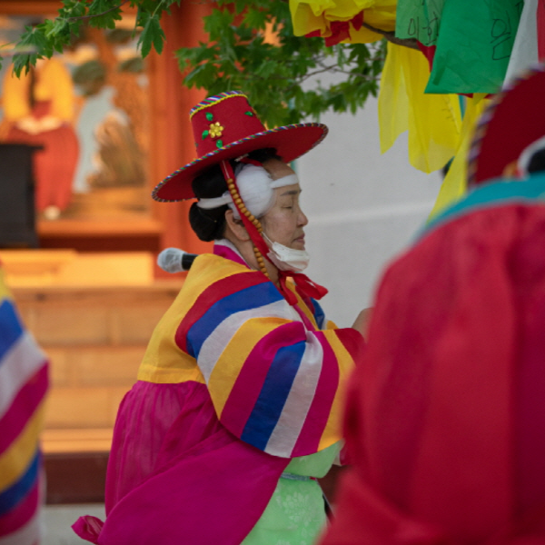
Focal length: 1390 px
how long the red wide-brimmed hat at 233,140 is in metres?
0.36 metres
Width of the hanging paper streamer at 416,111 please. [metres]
0.16 metres
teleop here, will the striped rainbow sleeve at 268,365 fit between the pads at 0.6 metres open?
Yes
